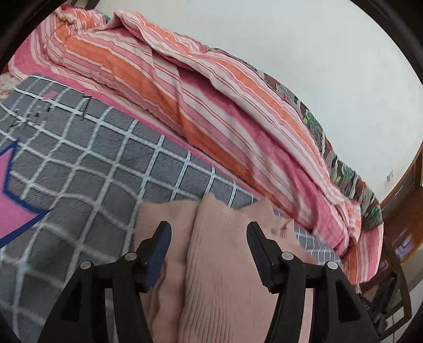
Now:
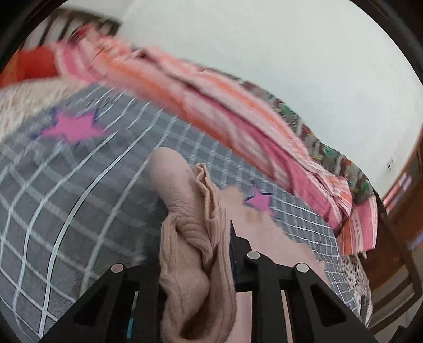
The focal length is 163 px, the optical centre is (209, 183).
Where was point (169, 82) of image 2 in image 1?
[155, 67]
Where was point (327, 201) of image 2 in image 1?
[342, 233]
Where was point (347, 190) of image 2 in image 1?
[359, 216]
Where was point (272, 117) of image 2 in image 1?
[304, 135]
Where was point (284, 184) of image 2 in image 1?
[305, 223]
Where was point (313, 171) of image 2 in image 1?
[336, 203]
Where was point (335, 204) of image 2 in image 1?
[348, 234]
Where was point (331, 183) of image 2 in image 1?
[347, 212]
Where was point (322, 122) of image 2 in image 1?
[343, 136]
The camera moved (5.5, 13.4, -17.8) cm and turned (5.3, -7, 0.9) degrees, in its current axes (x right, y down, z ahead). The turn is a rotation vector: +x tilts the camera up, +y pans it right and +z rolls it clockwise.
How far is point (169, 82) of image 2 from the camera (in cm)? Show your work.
Match in image 1: (155, 67)
Lens distortion: too large to triangulate
Estimated depth ≈ 42.8 cm
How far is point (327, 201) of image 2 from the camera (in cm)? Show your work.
Match in image 1: (342, 233)
Lens distortion: too large to triangulate
Estimated depth ≈ 50.4 cm
